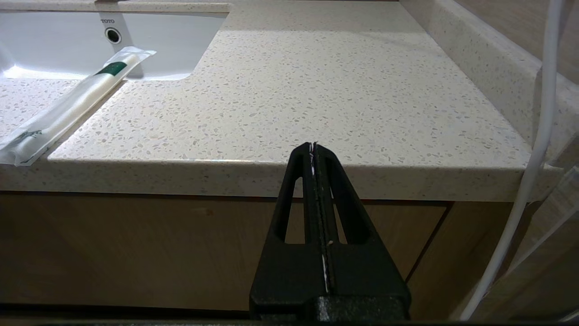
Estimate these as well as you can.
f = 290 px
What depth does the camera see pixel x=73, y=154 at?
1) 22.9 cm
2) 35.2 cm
1

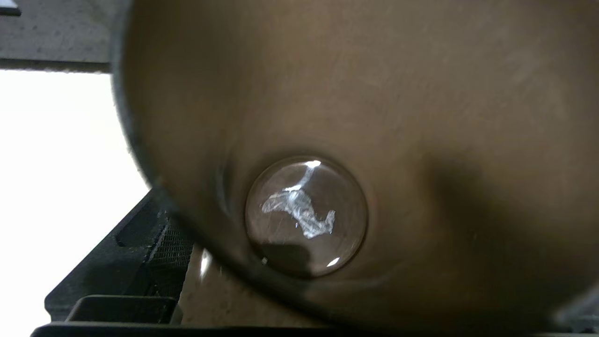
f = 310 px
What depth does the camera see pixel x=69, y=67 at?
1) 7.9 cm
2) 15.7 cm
2

